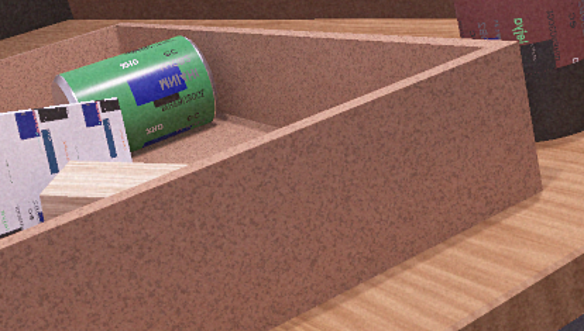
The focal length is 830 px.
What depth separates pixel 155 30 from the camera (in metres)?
0.778

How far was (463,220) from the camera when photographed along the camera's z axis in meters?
0.381

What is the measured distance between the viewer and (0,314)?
0.287 meters

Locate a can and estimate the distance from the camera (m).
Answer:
(148, 89), 0.624 m

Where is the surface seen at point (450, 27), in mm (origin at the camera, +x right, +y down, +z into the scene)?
(158, -137, 824)

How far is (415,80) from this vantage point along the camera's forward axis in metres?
0.358

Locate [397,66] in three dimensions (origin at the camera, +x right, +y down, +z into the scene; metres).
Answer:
(0.057, -0.054, 0.453)

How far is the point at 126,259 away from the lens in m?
0.306

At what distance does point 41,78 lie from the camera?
0.857 m

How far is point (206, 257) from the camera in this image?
32.1cm

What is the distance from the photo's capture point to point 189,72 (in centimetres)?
63.8
